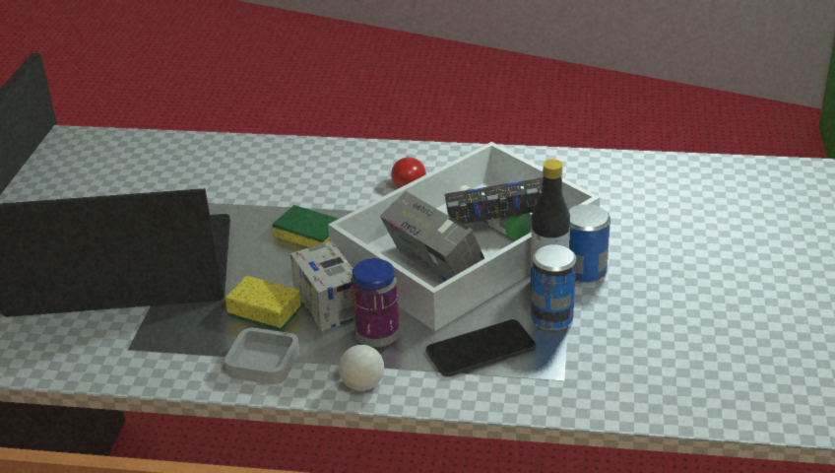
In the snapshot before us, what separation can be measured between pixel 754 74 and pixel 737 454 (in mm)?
2698

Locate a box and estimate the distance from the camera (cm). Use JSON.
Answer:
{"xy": [493, 201], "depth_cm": 204.1}

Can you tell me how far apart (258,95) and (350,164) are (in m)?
2.084

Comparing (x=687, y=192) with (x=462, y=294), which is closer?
(x=462, y=294)

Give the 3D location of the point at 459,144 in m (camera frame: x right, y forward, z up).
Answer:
(0.081, 2.369, 0.179)

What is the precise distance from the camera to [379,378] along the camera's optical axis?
177.3 centimetres

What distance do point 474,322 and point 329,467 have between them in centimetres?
102.8

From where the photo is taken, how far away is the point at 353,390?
179.5cm

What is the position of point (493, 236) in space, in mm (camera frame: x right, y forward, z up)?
(131, 2103, 1)

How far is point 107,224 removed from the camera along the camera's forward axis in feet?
6.094

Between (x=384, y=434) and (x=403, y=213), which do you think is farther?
(x=384, y=434)

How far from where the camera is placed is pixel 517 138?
4017mm

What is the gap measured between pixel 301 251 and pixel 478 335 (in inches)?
12.46

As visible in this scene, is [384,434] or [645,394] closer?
[645,394]

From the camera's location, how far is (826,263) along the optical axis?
201.2 centimetres

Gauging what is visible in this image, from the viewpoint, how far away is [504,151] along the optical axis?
86.39 inches

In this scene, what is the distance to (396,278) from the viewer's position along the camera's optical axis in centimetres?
183.8

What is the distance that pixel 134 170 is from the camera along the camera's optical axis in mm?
2328

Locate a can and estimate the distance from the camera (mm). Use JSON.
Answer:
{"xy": [590, 241], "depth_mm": 1938}
